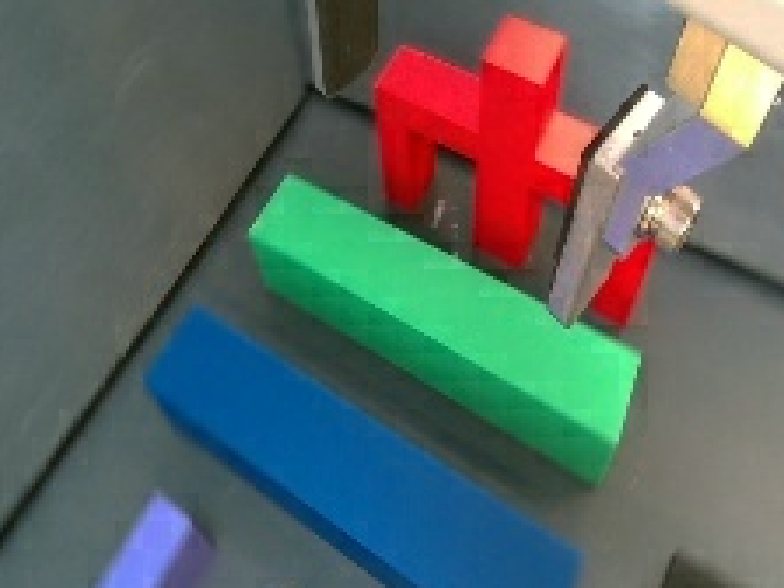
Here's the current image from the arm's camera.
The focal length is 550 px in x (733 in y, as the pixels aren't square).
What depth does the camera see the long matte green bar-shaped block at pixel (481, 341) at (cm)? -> The camera is 25.5 cm from the long matte green bar-shaped block at pixel (481, 341).
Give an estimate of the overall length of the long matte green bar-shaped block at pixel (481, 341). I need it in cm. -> About 19.6 cm, I think.
